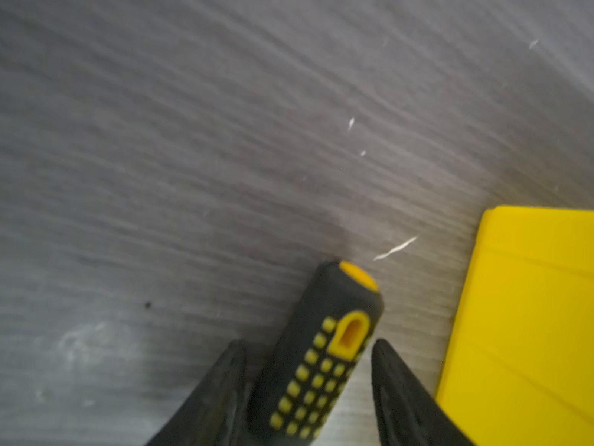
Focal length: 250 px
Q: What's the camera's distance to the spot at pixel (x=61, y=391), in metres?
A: Estimated at 0.081 metres.
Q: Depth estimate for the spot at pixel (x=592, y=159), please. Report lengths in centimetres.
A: It's about 14.4 centimetres away.
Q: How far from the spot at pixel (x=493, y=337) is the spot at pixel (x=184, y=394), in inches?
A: I'd say 5.0 inches.
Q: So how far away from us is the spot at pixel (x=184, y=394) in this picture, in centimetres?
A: About 9.3 centimetres.
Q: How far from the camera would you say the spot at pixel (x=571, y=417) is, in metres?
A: The spot at pixel (x=571, y=417) sits about 0.081 metres away.
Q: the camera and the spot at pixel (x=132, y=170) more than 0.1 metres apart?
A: no
